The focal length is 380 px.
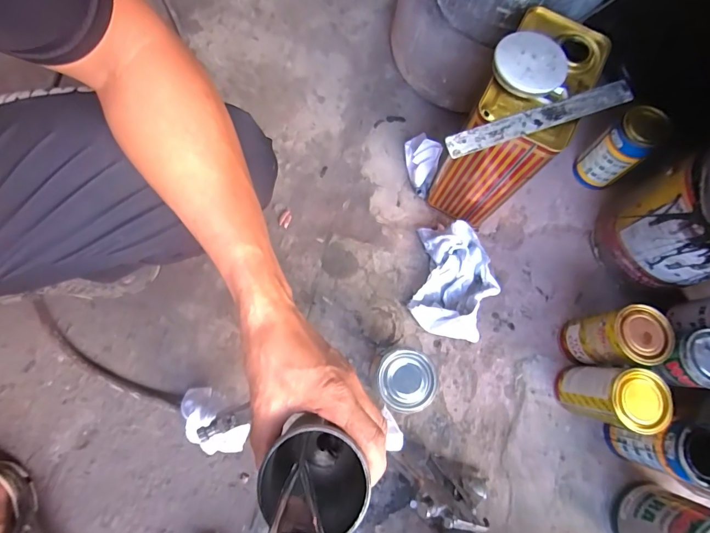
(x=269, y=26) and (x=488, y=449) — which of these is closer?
(x=488, y=449)

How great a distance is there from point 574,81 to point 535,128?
9.2 centimetres

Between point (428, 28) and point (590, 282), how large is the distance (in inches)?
18.70

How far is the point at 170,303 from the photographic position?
0.608 metres

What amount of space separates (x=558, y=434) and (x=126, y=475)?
0.631m

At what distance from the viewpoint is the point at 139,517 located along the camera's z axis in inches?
21.04

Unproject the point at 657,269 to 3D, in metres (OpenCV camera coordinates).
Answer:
(0.441, 0.004, 0.558)

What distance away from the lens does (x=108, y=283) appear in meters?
0.578

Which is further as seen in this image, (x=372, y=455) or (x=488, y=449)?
(x=488, y=449)

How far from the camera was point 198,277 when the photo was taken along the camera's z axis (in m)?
0.615

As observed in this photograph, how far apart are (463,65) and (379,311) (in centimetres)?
39.4

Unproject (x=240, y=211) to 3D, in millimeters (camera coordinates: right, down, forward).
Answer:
(-93, -45, 310)

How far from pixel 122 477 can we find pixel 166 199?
1.517 ft

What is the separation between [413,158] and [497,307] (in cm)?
27.7

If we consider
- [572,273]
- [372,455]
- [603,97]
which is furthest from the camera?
[572,273]

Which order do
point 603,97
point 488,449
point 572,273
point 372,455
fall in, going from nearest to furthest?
1. point 372,455
2. point 603,97
3. point 488,449
4. point 572,273

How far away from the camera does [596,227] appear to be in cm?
65.4

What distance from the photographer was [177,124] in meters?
0.289

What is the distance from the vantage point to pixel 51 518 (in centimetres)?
53.7

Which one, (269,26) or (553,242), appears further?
(269,26)

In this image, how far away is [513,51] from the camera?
41.4 centimetres

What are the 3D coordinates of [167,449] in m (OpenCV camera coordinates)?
(-0.271, 0.264, 0.551)

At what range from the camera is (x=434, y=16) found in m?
0.541
